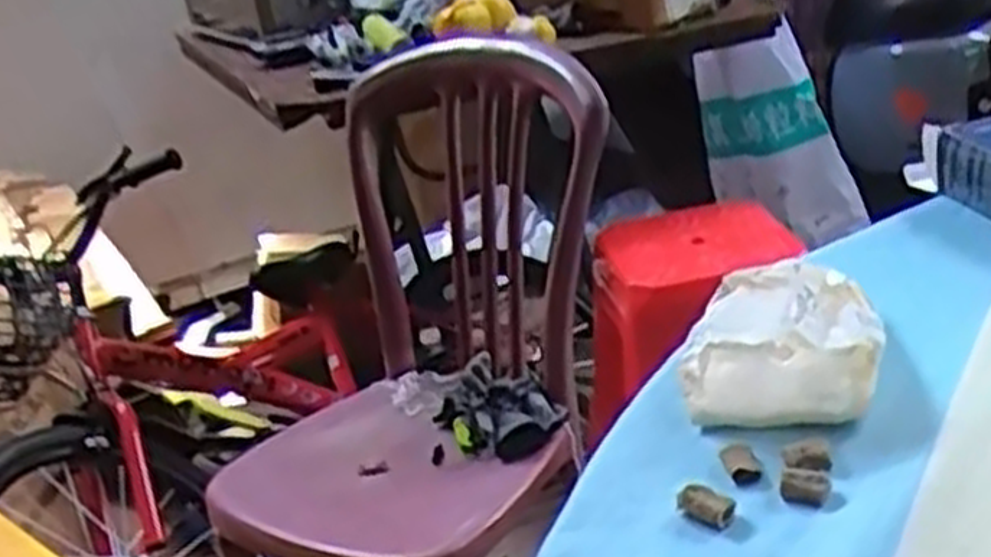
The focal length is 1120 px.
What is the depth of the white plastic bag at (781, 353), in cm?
64.8
